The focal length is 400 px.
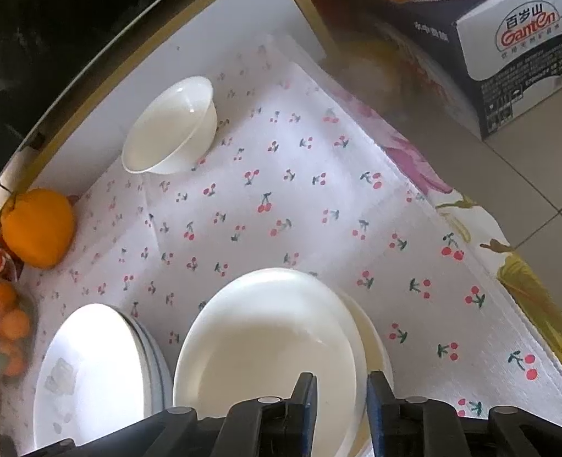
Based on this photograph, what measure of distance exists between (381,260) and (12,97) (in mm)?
408

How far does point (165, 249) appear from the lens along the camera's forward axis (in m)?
0.356

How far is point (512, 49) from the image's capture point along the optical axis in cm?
47.0

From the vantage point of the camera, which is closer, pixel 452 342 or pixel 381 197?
pixel 452 342

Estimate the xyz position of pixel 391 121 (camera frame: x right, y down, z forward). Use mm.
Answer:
(189, -193, 692)

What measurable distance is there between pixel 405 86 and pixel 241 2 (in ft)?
1.140

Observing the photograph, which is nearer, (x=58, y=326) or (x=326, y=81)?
(x=326, y=81)

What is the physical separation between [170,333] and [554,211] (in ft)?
1.697

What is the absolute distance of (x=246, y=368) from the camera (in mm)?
174

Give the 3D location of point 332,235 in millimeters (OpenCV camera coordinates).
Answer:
(34, 5, 272)

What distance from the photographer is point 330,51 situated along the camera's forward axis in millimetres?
533

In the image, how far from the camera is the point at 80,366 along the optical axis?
32.1cm

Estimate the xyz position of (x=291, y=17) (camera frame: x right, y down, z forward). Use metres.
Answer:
(0.005, -0.270, 0.476)

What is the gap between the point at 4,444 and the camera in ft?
1.206

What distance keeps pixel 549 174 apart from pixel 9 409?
0.821 metres

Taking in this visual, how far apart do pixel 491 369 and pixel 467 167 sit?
48.1 centimetres

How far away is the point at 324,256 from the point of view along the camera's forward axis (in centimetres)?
26.8

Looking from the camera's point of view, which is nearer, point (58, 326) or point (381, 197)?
point (381, 197)

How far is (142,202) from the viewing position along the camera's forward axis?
0.412 metres

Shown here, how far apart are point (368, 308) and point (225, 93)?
29.7 cm

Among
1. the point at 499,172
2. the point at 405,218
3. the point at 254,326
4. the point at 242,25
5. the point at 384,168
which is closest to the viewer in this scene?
the point at 254,326

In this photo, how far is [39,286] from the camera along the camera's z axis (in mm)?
457

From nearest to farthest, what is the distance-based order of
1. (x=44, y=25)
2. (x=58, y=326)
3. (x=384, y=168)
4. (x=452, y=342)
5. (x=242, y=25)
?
(x=452, y=342), (x=384, y=168), (x=44, y=25), (x=58, y=326), (x=242, y=25)
